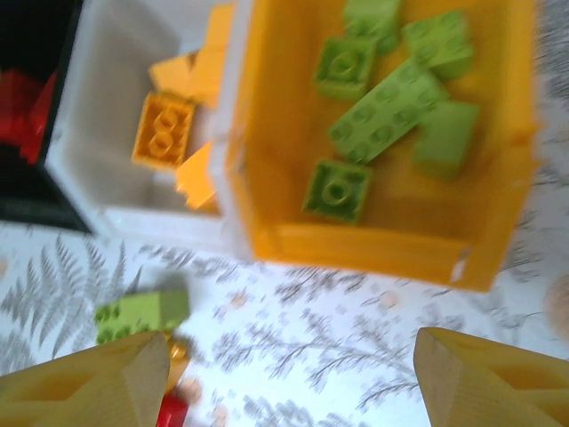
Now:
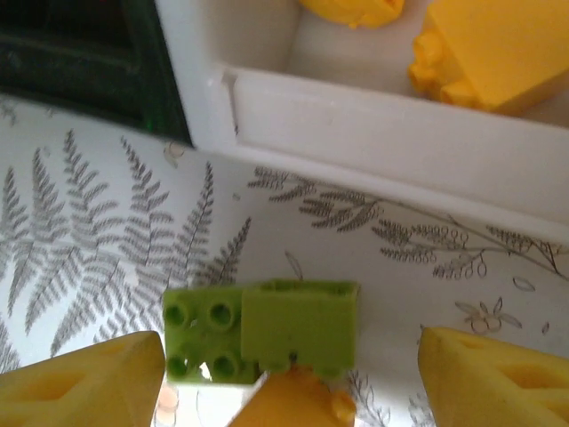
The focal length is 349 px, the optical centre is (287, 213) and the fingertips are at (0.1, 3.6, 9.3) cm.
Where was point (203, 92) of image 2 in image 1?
[94, 217]
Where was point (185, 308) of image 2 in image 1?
[103, 313]
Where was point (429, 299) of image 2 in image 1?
[216, 294]
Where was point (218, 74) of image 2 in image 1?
[97, 209]
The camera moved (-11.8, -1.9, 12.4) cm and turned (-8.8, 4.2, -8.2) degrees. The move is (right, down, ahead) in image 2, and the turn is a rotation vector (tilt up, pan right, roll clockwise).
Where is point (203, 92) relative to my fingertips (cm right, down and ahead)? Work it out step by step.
In image 1: (94, 217)
Lens distortion: small
With the camera's turn undone = (94, 217) rotated by (8.8, -4.2, 8.2) degrees = (61, 131)
Shift in x = 61 - 203 = -142 px
Pixels from centre = 61 - 287 = -226 px
Depth = (focal length * move right - pixels from centre * move ahead) / shift = (349 * (-11.8) - (-226) * 12.4) / (-142) = (-4118.2 - (-2802.4)) / (-142) = -1315.8 / (-142) = 9.3 cm
Right of the camera = (x - centre x) * depth / focal length = (203 - 287) * 9.3 / 349 = -2.2 cm
Down from the camera = (y - centre y) * depth / focal length = (92 - 213) * 9.3 / 349 = -3.2 cm
Offset = (right, down, depth) - fingertips = (-2.2, -3.2, 9.3) - (0.1, 3.6, 9.3) = (-2.3, -6.8, 0.0) cm
Between the fingers? no
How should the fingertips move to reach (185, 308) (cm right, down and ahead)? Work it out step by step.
In image 1: (103, 313)
Lens distortion: small
With the camera's turn undone = (103, 313) rotated by (8.8, -4.2, 8.2) degrees = (65, 231)
Shift in x = 65 - 185 = -120 px
Pixels from centre = 65 - 287 = -222 px
Depth = (focal length * move right - pixels from centre * move ahead) / shift = (349 * (-11.8) - (-222) * 12.4) / (-120) = (-4118.2 - (-2752.8)) / (-120) = -1365.4 / (-120) = 11.4 cm
Right of the camera = (x - centre x) * depth / focal length = (185 - 287) * 11.4 / 349 = -3.3 cm
Down from the camera = (y - centre y) * depth / focal length = (308 - 213) * 11.4 / 349 = 3.1 cm
Offset = (right, down, depth) - fingertips = (-3.3, 3.1, 11.4) - (0.1, 3.6, 9.3) = (-3.4, -0.5, 2.1) cm
Between the fingers? no
